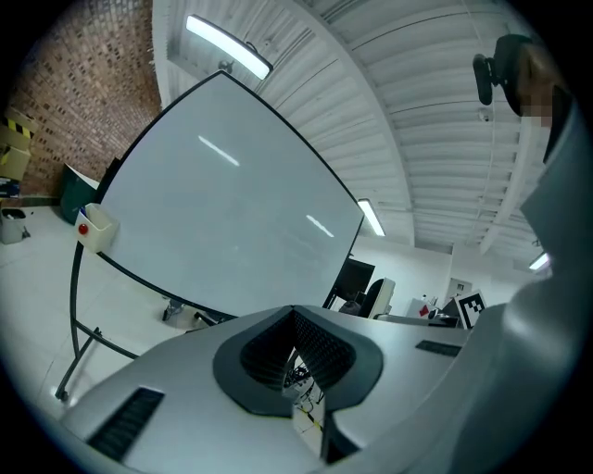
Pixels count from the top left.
Taking depth into account, what's the distance between the surface at (306, 247) and the surface at (195, 248)? (in metres)
approximately 0.498 m
What's the distance from my viewpoint to the surface at (396, 141)? (in metres)
approximately 1.228 m
What is the distance between the surface at (328, 238) and the surface at (396, 141), measured point to point? (in metres)
approximately 1.527 m
